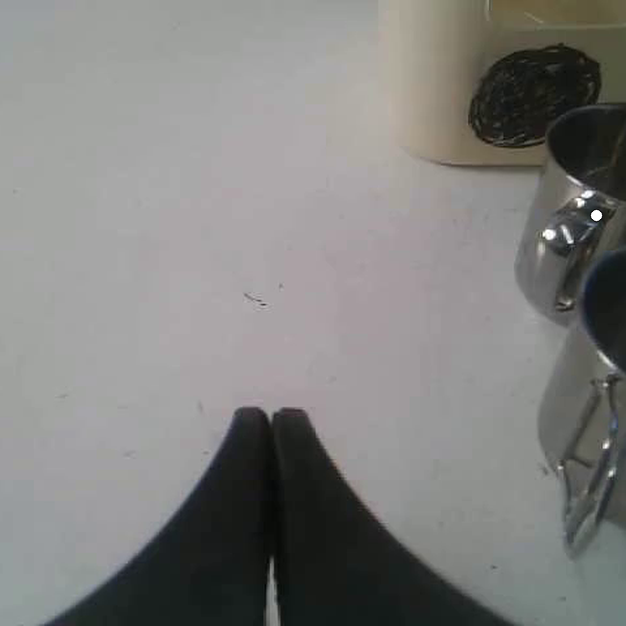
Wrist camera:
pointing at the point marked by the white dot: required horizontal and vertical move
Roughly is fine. Right 0.13 m / up 0.01 m
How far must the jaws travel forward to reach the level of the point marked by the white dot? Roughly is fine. 0.15 m
